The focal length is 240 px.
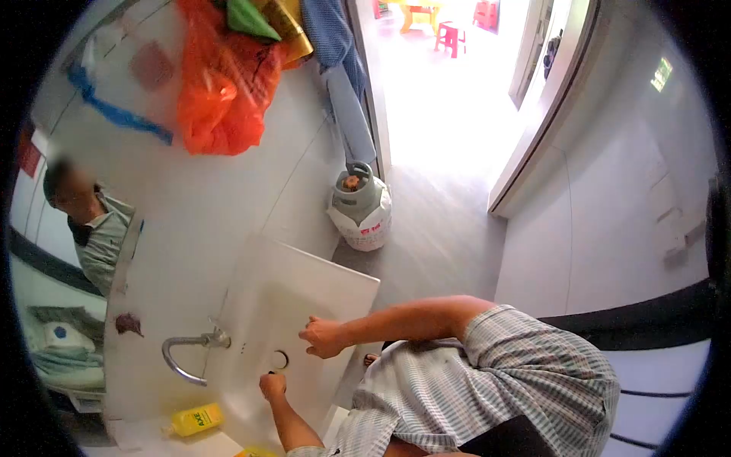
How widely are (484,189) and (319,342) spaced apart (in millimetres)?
1765

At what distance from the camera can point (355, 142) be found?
1051mm

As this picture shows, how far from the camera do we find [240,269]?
2.287ft

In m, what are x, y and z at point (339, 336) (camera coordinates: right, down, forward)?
(-0.060, 0.214, 0.448)

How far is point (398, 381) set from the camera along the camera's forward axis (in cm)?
31.0

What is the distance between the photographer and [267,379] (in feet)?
1.872

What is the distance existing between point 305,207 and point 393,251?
2.800ft

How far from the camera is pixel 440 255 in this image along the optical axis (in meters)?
1.526

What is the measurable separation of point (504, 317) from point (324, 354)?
0.374 m

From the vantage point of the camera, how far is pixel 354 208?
1.047 meters

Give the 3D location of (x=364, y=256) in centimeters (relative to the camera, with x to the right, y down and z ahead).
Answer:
(-2.9, 16.2, 162.0)

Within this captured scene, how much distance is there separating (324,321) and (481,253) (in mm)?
1337

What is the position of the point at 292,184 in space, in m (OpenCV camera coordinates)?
(-0.303, -0.190, 0.887)

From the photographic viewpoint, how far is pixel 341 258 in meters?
1.549

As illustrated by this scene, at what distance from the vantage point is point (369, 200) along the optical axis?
1060 mm

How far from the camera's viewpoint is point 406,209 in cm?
173.2

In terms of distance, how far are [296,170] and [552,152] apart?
1141mm

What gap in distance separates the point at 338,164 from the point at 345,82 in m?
0.442
